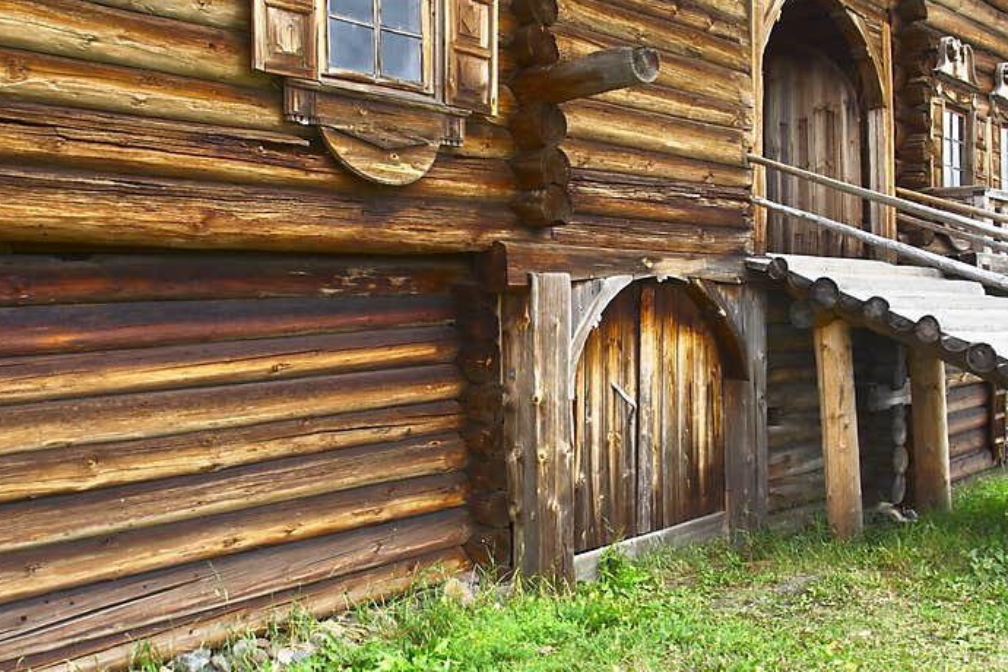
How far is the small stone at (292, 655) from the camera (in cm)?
527.3
